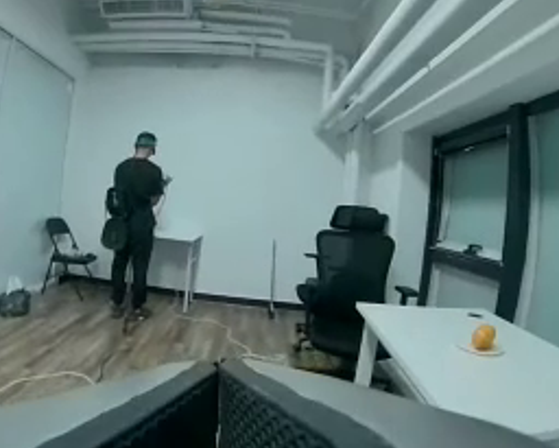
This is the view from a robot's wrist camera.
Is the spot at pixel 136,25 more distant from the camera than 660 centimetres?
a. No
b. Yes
a
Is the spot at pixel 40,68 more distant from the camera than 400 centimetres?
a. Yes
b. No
b
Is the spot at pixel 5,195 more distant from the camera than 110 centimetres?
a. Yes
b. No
a
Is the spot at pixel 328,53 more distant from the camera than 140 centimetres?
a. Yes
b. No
a
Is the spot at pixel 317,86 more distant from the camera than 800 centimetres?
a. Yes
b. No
b
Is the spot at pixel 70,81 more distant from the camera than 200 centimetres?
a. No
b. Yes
b
